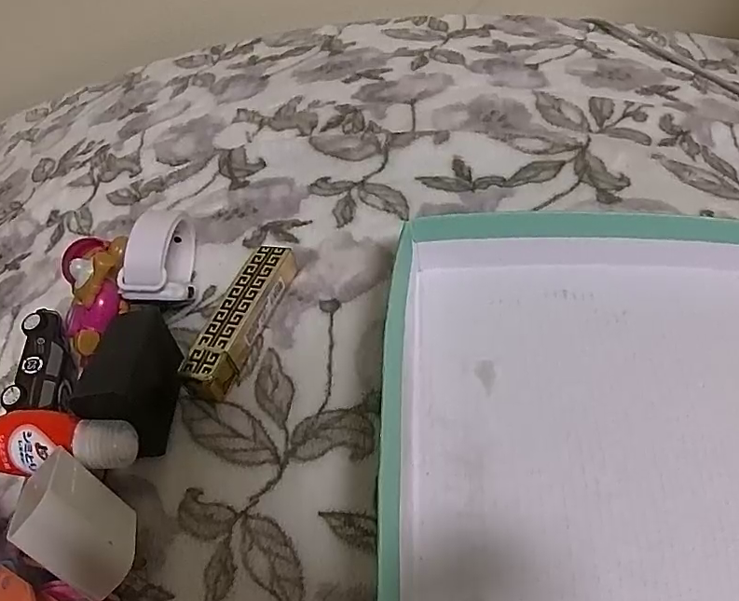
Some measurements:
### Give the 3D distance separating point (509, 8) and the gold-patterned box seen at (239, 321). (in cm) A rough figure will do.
About 42 centimeters.

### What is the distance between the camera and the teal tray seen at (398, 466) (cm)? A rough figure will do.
About 18 centimeters.

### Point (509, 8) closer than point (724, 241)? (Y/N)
N.

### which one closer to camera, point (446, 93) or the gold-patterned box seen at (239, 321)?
The gold-patterned box seen at (239, 321).

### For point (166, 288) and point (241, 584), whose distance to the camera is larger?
Point (166, 288).

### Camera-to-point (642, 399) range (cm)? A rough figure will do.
About 20 centimeters.

